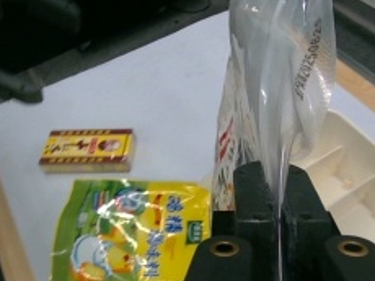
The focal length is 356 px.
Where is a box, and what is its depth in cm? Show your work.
Position in the image: (89, 149)
Edge pixels: (43, 151), (133, 151)
Apparent size = 133 - 43 = 90 px
Physical size ≈ 12.5 cm
Depth = focal length × physical size / apparent size = 356 × 12.5 / 90 = 49.4 cm
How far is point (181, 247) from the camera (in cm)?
40.5
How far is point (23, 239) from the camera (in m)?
0.43
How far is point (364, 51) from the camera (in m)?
1.55
